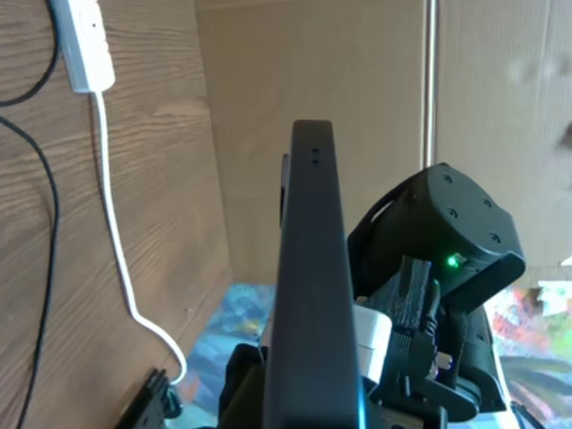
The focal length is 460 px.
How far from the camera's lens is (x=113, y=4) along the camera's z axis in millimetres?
613

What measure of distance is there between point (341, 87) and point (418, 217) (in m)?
0.72

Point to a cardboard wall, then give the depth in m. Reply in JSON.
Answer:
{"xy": [310, 52], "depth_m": 0.891}

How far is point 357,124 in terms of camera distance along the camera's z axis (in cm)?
92.2

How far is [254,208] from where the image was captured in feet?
3.37

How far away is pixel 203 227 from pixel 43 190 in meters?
0.45

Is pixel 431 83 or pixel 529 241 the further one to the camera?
pixel 529 241

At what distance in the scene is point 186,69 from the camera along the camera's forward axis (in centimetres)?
84.2

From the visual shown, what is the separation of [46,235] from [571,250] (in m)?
0.96

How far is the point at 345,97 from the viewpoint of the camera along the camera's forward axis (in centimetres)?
90.8

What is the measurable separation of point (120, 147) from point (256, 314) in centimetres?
62.5

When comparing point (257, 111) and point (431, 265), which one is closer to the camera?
point (431, 265)

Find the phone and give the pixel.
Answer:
[310,294]

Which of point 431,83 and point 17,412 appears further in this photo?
point 431,83

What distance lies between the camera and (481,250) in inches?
8.90

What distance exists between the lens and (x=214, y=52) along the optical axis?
922mm

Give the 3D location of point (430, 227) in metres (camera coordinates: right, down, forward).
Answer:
(0.070, 0.006, 0.227)

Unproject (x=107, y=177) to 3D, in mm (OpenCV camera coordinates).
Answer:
(-223, -46, 579)

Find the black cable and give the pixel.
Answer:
(47,282)

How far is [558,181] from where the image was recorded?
0.90 metres
